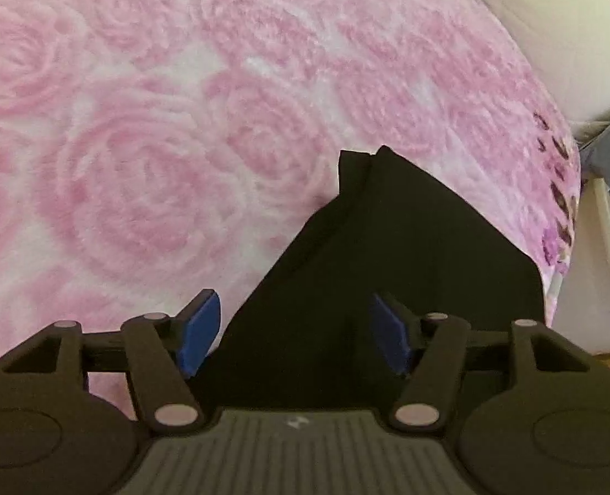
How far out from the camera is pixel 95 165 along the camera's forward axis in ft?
0.702

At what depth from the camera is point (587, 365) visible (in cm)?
7.1

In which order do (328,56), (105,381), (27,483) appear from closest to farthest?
(27,483) → (105,381) → (328,56)

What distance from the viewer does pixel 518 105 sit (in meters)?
0.573

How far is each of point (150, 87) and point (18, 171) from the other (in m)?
0.107

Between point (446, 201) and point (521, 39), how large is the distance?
2.199 feet

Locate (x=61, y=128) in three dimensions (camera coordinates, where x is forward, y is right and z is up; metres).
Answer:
(0.209, -0.145, 0.067)

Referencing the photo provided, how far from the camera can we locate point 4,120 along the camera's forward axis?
18.8 cm

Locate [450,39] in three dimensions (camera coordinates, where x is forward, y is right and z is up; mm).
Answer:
(522, 215, 297)

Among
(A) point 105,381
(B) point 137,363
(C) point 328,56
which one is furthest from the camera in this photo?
(C) point 328,56

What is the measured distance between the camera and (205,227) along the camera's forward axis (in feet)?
0.782

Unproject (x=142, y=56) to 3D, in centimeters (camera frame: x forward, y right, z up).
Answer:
(25.2, -11.5, 13.2)

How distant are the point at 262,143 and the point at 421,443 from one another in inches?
9.92

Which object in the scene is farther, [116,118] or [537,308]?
[537,308]

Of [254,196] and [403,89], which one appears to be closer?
[254,196]

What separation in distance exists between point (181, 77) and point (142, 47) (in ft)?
0.124

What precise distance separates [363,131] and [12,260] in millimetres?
286

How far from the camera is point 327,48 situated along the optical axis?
36.3 cm

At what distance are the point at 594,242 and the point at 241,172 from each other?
76.3cm

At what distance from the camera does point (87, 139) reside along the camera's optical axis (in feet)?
0.708

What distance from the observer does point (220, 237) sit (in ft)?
0.793

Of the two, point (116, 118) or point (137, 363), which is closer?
point (137, 363)

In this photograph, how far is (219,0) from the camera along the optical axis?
1.014ft
